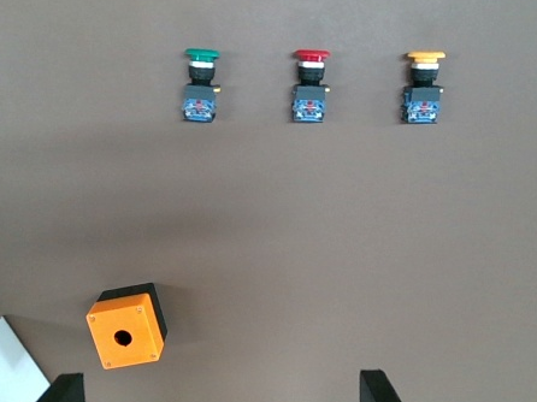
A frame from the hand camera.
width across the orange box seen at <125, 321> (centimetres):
9.0
